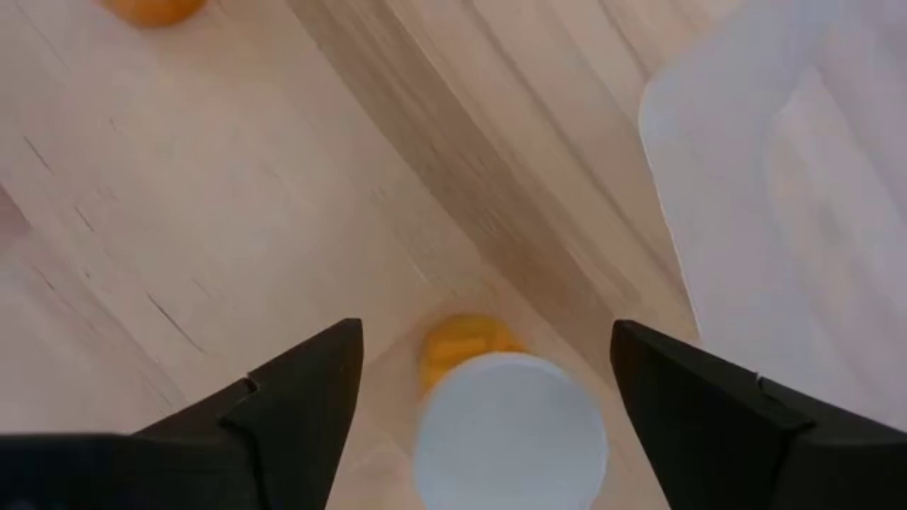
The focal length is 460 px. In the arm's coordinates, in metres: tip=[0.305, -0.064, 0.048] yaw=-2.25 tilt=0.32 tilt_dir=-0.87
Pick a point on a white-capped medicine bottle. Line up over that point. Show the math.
White-capped medicine bottle: at (509, 424)
Spot straight below the gripper: (495, 337)
Error right in the picture ≈ 0.002 m
Error up in the picture ≈ -0.017 m
Picture right, in the arm's axes = (cos(yaw), sin(yaw)) = (cos(-2.25), sin(-2.25)) = (-0.628, -0.778)
Picture up, in the arm's axes = (-sin(yaw), cos(yaw)) = (0.778, -0.628)
Move = error right × picture right + error up × picture up = 0.002 × (-0.628, -0.778) + (-0.017) × (0.778, -0.628) = (-0.014, 0.009) m
Target = tip + move = (0.305, -0.064) + (-0.014, 0.009) = (0.291, -0.055) m
Length of the move = √((-0.014)² + 0.009²) = 0.017 m
Lined up to begin with (within 0.02 m)? 0.017 < 0.02, so yes
